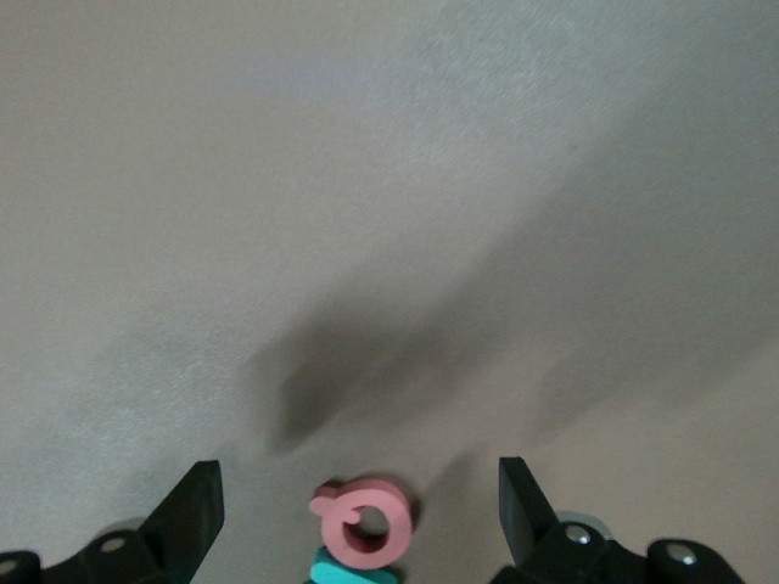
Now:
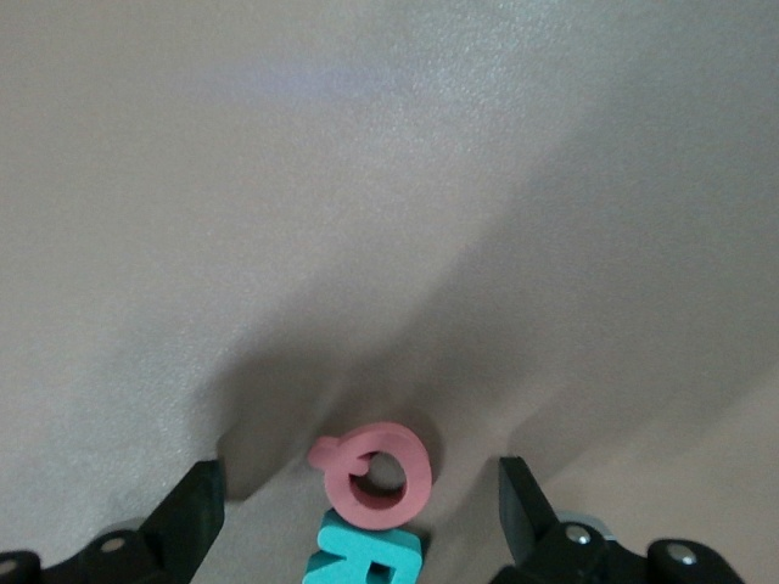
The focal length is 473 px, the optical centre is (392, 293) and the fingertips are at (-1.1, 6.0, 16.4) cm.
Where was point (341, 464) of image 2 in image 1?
[337, 513]
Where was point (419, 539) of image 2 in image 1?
[396, 579]
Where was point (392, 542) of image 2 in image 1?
[374, 580]
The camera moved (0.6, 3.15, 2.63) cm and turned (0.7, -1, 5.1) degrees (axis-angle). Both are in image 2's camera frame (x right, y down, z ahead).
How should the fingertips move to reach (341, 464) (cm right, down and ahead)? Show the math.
Same point in image 1: (337, 513)
Lens distortion: small
Corrected for the turn = (337, 513) rotated by (-0.7, 1, -5.1) degrees = (365, 523)
Shift in y = 523 − 464 = 59 px
Pixels from centre = 523 − 293 = 230 px
Depth = (focal length × move down − pixels from centre × move ahead) ÷ shift = (473 × 3.15 − 230 × 2.63) ÷ 59 = (1489.95 − 604.9) ÷ 59 = 885.05 ÷ 59 = 15.0 cm
Right of the camera = (x − centre x) × depth ÷ focal length = (341 − 392) × 15.0 ÷ 473 = -1.6 cm
Down from the camera = (y − centre y) × depth ÷ focal length = (464 − 293) × 15.0 ÷ 473 = 5.4 cm
From the fingertips = (right, down, depth) − fingertips = (-1.6, 5.4, 15.0) − (-1.1, 6.0, 16.4) = (-0.5, -0.6, -1.4) cm
Would closing now pinch that exact spot? yes
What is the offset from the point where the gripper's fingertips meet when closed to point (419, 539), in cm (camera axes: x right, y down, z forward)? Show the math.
Same point in image 1: (396, 579)
Lens distortion: small
Corrected for the turn = (396, 579) rotated by (-0.7, 1, -5.1) degrees = (430, 585)
Shift in y = 585 − 539 = 46 px
Pixels from centre = 585 − 293 = 292 px
Depth = (focal length × move down − pixels from centre × move ahead) ÷ shift = (473 × 3.15 − 292 × 2.63) ÷ 46 = (1489.95 − 767.96) ÷ 46 = 721.99 ÷ 46 = 15.7 cm
Right of the camera = (x − centre x) × depth ÷ focal length = (419 − 392) × 15.7 ÷ 473 = 0.9 cm
Down from the camera = (y − centre y) × depth ÷ focal length = (539 − 293) × 15.7 ÷ 473 = 8.2 cm
From the fingertips = (right, down, depth) − fingertips = (0.9, 8.2, 15.7) − (-1.1, 6.0, 16.4) = (2.0, 2.2, -0.7) cm
Would closing now pinch that exact spot? no
